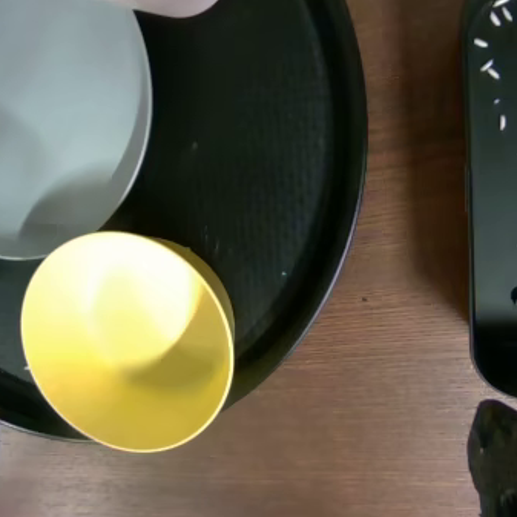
Query: I want to know how far the yellow bowl at pixel (128, 321) is from the camera.
A. 11.9 inches
B. 17.2 inches
C. 8.2 inches
Result: A. 11.9 inches
Query: In this picture, how far from the camera is the black tray at pixel (250, 183)?
A. 6.8 inches
B. 10.7 inches
C. 4.3 inches
D. 2.8 inches
Result: B. 10.7 inches
Query: Judging by the image, how wide do you think the yellow bowl at pixel (128, 321) is?
A. 4.5 inches
B. 8.4 inches
Result: A. 4.5 inches
